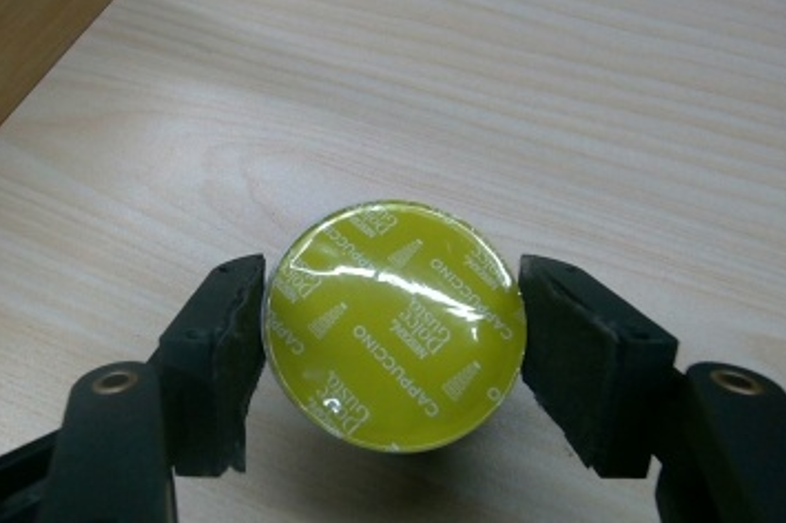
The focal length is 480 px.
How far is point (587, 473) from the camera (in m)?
0.114
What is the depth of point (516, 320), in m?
0.083
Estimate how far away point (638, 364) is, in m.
0.064
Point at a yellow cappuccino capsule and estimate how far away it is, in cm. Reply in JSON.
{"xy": [393, 324], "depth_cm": 8.0}
